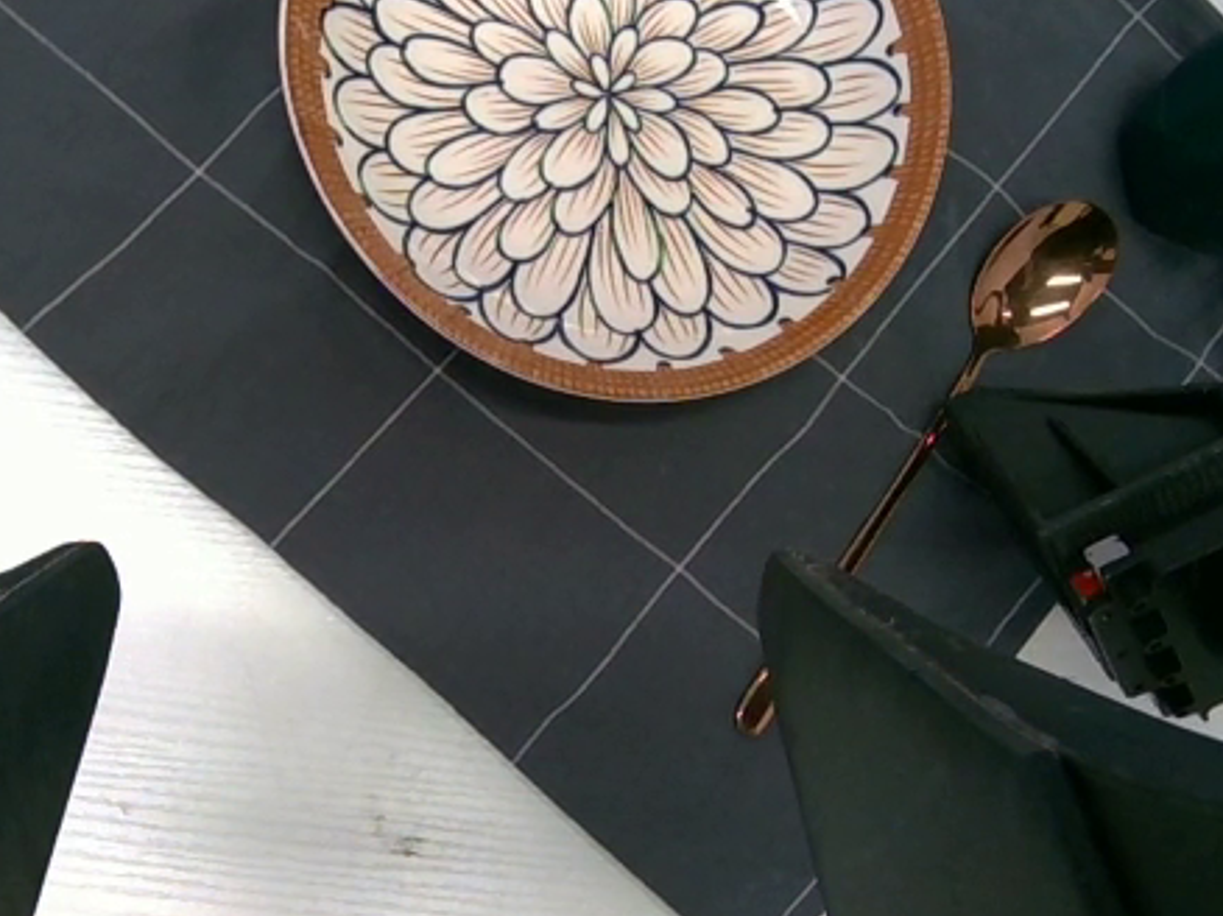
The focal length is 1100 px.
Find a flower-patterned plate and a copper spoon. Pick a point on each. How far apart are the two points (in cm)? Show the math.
Flower-patterned plate: pixel (615, 51), depth ≈ 34.9 cm
Copper spoon: pixel (1051, 266), depth ≈ 35.7 cm
Gap in the image plane ≈ 16.0 cm
Depth gap = 35.7 - 34.9 = 0.8 cm
Distance = √(gap in the image plane² + depth gap²) = √(16.0² + 0.8²) = 16.0 cm
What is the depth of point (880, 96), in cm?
34.7
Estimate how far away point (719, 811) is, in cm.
33.8
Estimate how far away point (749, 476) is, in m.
0.35
